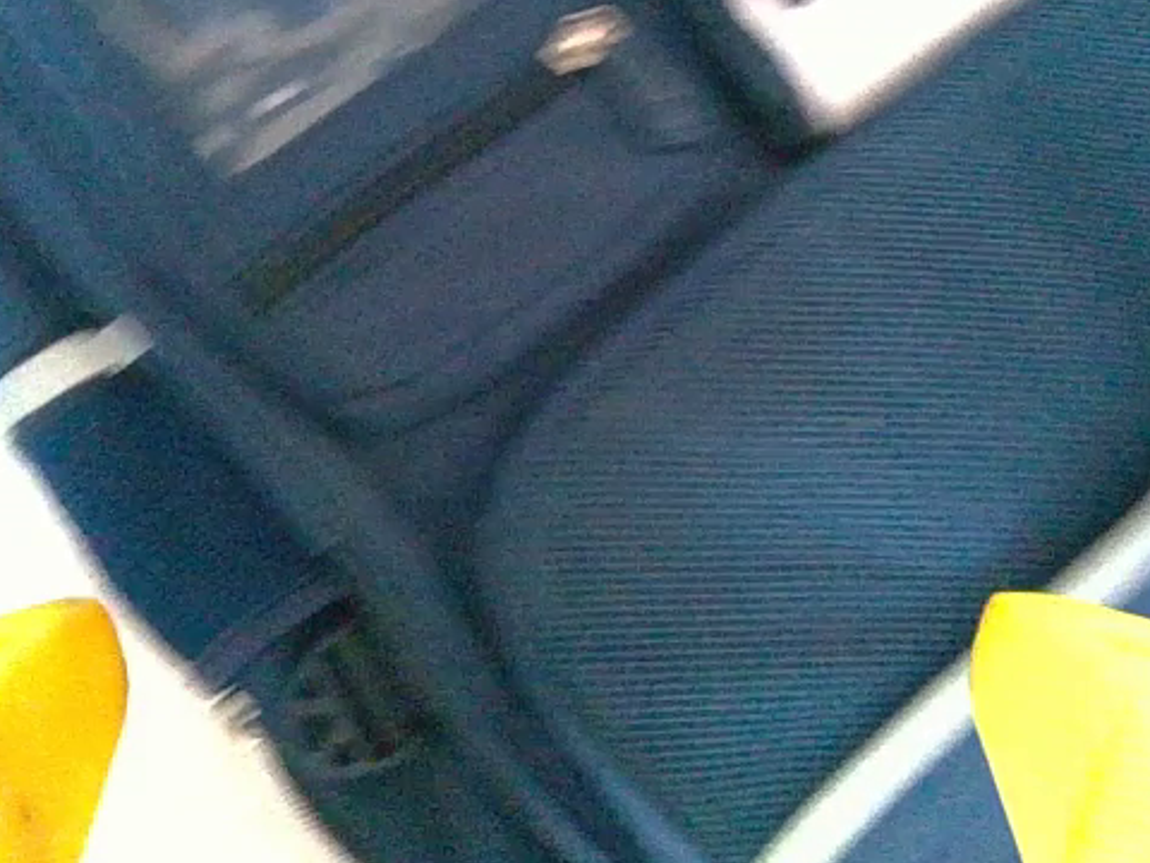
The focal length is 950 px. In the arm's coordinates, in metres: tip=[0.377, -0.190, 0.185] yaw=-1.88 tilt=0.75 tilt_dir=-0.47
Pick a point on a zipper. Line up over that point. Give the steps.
Zipper: pixel (580, 44)
Where the gripper would land: (471, 613)
Offset right in the picture ≈ 0.025 m
Offset up in the picture ≈ 0.127 m
Picture right, in the arm's axes = (cos(yaw), sin(yaw)) = (cos(-1.88), sin(-1.88)) = (-0.304, -0.953)
Picture up, in the arm's axes = (-sin(yaw), cos(yaw)) = (0.953, -0.304)
Move = offset right × picture right + offset up × picture up = 0.025 × (-0.304, -0.953) + 0.127 × (0.953, -0.304) = (0.113, -0.062) m
New position = tip + move = (0.377, -0.190) + (0.113, -0.062) = (0.490, -0.252) m
Length of the move = √(0.113² + (-0.062)²) = 0.129 m
Lined up before the move (within 0.02 m)? 0.129 ≥ 0.02, so no
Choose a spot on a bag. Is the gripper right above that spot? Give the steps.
Bag: pixel (569, 224)
Where the gripper would land: (471, 613)
Offset right in the picture ≈ 0.021 m
Offset up in the picture ≈ 0.084 m
Picture right, in the arm's axes = (cos(yaw), sin(yaw)) = (cos(-1.88), sin(-1.88)) = (-0.304, -0.953)
Picture up, in the arm's axes = (-sin(yaw), cos(yaw)) = (0.953, -0.304)
Move = offset right × picture right + offset up × picture up = 0.021 × (-0.304, -0.953) + 0.084 × (0.953, -0.304) = (0.074, -0.046) m
New position = tip + move = (0.377, -0.190) + (0.074, -0.046) = (0.451, -0.236) m
Length of the move = √(0.074² + (-0.046)²) = 0.087 m
Lined up (within 0.02 m)? 0.087 ≥ 0.02, so no
